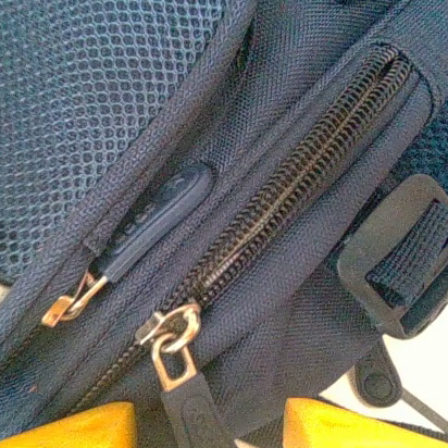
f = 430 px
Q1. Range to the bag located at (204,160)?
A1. Looks like 3.2 in.

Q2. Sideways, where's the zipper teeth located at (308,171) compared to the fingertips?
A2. For the zipper teeth located at (308,171): 0.7 in right.

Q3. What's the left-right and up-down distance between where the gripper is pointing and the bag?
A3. Approximately 0.1 in left and 2.1 in up.

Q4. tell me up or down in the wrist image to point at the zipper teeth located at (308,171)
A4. It has to go up to point at the zipper teeth located at (308,171).

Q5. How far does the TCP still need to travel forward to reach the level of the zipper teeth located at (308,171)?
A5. 0.6 in more.

